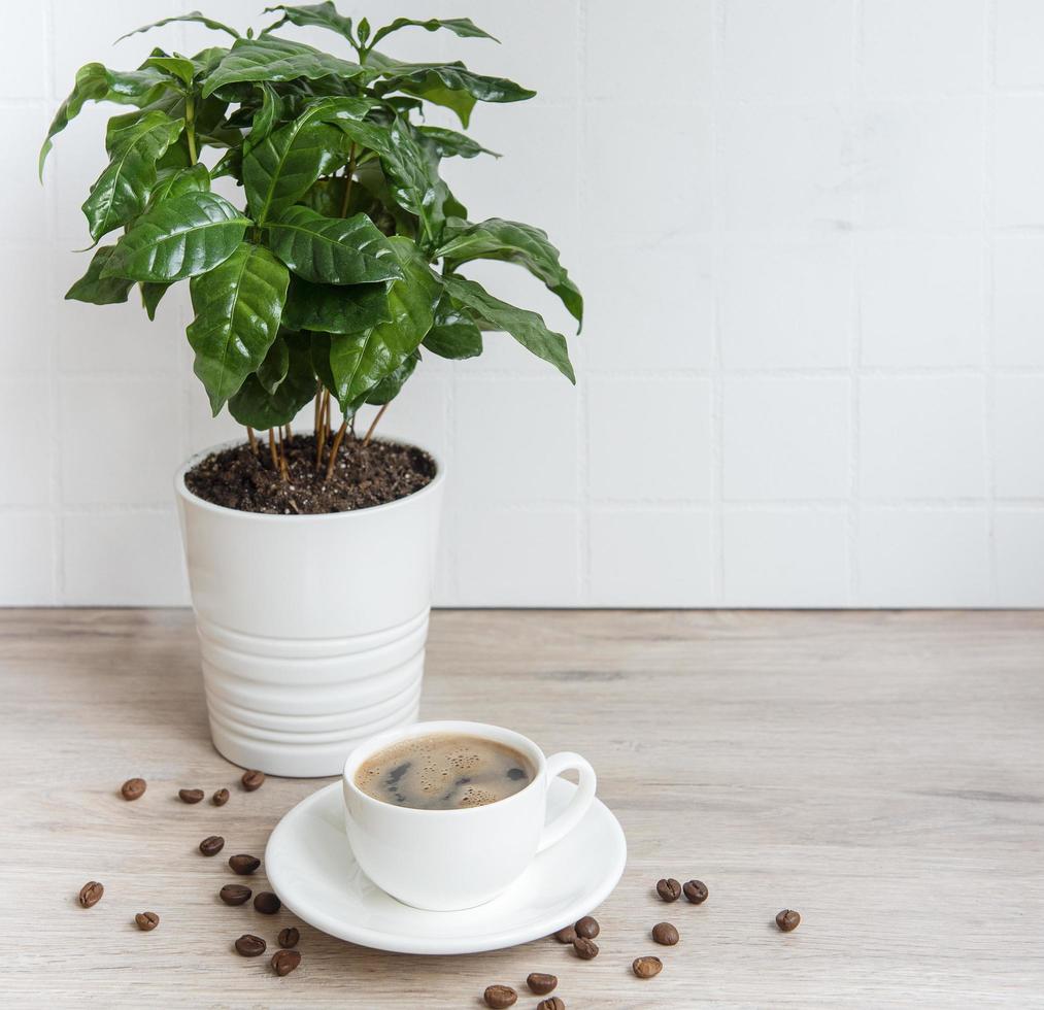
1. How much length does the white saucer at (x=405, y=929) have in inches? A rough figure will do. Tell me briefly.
I make the white saucer at (x=405, y=929) about 6 inches.
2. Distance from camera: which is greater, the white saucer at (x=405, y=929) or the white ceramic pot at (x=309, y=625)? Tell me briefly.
The white ceramic pot is deeper.
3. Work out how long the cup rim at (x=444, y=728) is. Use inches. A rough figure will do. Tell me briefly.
Probably 3 inches.
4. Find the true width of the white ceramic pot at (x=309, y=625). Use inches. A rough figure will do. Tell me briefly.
5 inches wide.
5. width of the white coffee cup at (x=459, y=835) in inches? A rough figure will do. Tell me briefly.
It measures about 3 inches.
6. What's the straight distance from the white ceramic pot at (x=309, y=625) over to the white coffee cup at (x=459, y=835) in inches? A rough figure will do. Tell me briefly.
Roughly 7 inches.
